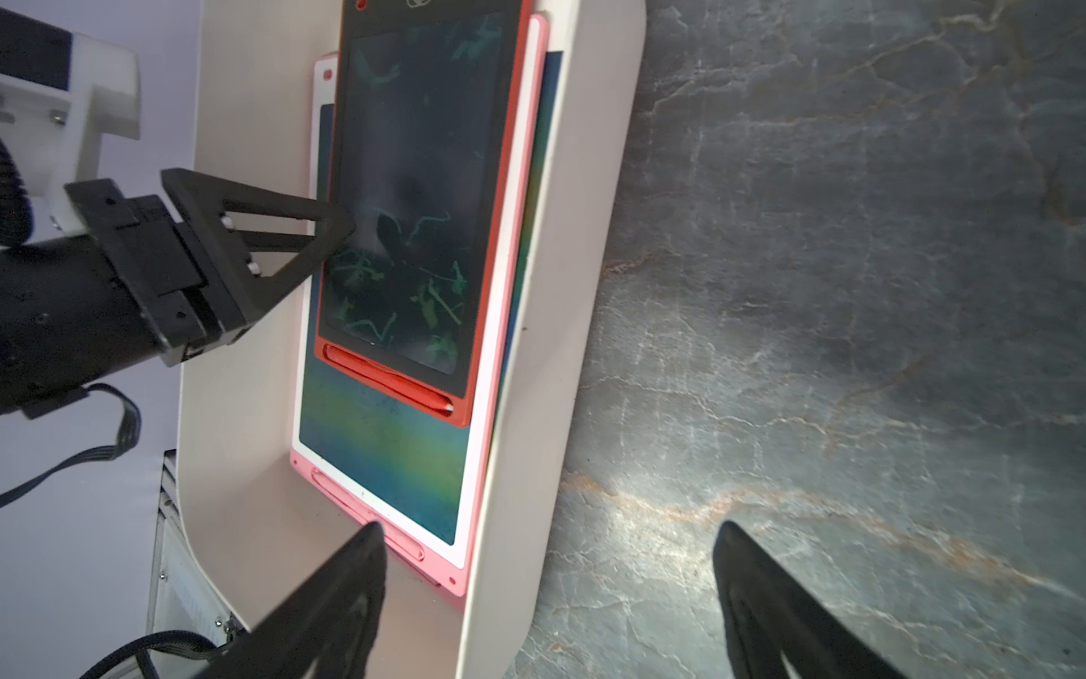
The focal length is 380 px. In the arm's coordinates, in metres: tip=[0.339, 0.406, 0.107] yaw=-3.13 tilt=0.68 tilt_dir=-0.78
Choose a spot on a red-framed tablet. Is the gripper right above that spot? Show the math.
Red-framed tablet: at (431, 60)
Spot straight below the gripper: (647, 448)
Gap right in the image: about -0.093 m
Gap up in the image: about 0.172 m
Image right, in the arm's axes = (cos(yaw), sin(yaw)) = (cos(-3.13), sin(-3.13)) = (-1.000, -0.012)
Image up, in the arm's axes = (-sin(yaw), cos(yaw)) = (0.012, -1.000)
Move = gap right * image right + gap up * image up = -0.093 * (-1.000, -0.012) + 0.172 * (0.012, -1.000) = (0.095, -0.171) m
Goal = tip + move = (0.339, 0.406) + (0.095, -0.171) = (0.434, 0.235) m
Length of the move = sqrt(0.095^2 + (-0.171)^2) = 0.196 m
Lined up (within 0.02 m)? 0.196 >= 0.02, so no
